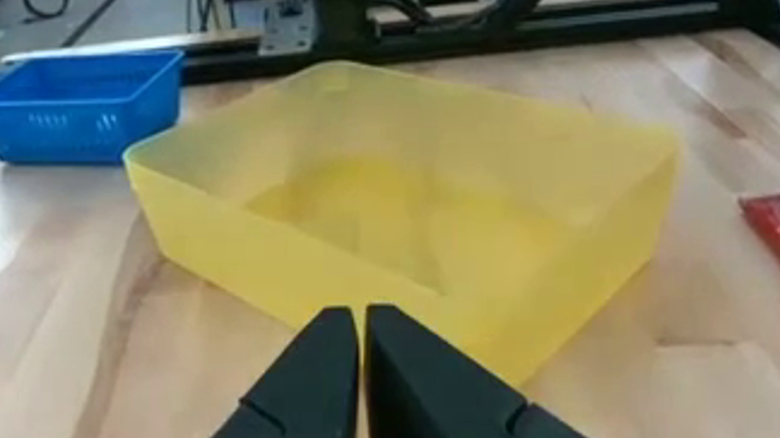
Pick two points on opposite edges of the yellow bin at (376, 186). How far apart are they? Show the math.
True size: about 28.2 cm
Opposite edges: (138, 144), (638, 269)
Apparent size = sqrt((638 - 138)^2 + (269 - 144)^2) = 515 px
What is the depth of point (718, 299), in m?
0.37
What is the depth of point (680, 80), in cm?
61.9
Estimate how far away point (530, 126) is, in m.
0.45
